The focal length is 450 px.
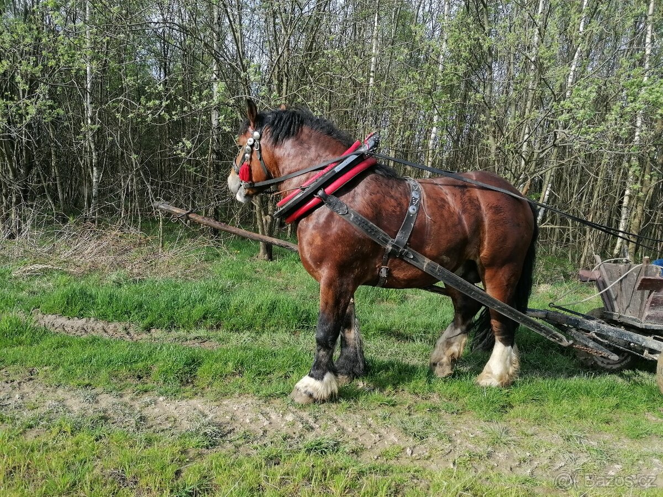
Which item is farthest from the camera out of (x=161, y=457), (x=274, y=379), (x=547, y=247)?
(x=547, y=247)

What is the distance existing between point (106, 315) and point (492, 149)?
23.5ft

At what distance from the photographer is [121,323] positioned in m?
4.85

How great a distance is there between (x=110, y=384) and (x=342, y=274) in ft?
6.35

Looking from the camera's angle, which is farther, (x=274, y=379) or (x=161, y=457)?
(x=274, y=379)

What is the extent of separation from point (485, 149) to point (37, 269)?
9405 millimetres

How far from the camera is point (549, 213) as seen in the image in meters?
10.8

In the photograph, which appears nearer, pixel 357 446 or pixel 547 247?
pixel 357 446

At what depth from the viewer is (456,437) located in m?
2.97

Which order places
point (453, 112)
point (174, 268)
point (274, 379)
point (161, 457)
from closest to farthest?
point (161, 457)
point (274, 379)
point (174, 268)
point (453, 112)

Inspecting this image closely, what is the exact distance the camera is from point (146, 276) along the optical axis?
6.53 meters

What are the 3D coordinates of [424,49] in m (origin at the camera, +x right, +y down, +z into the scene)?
(1.74, -3.72, 8.44)

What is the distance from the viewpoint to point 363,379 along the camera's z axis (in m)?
3.76

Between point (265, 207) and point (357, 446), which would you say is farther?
point (265, 207)

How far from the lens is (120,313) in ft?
16.3

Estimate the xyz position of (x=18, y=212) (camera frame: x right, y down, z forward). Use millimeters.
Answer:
(-5901, -672, 8523)

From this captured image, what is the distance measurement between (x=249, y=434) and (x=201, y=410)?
47 centimetres

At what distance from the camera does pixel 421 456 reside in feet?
8.97

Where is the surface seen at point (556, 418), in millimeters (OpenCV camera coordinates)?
(1643, 1244, 3299)

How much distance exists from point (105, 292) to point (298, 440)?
3505mm

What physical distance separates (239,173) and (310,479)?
2.21 m

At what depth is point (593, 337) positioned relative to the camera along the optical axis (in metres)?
4.03

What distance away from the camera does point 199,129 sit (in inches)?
317
